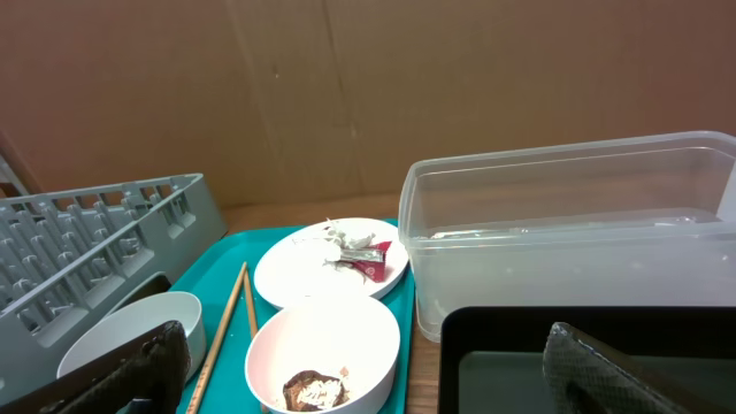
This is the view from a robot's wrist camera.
Q: left/right distance from the fingertips to the black tray at pixel column 681, row 338
Answer in centimeters. Roughly is fine.
A: Estimate: 22 centimetres right.
Q: Check the distance from my fingertips to the teal tray at pixel column 208, row 280. Answer in centimeters. Roughly is fine.
A: It's 45 centimetres.
Q: From fingertips to the pink bowl at pixel column 328, row 334, what's the distance? Answer in centimeters. Roughly is fine.
A: About 25 centimetres from the pink bowl at pixel column 328, row 334.
Q: How far is the black tray at pixel column 681, row 338 from where the picture was taken? Answer in centimeters. Roughly is fine.
A: Close to 26 centimetres.
